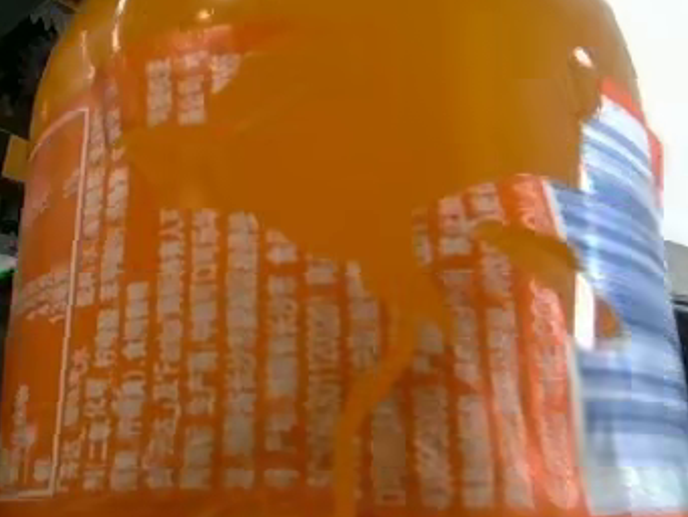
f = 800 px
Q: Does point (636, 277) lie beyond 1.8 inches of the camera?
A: yes
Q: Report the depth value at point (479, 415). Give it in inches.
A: 2.2 inches
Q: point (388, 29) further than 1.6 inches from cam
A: yes
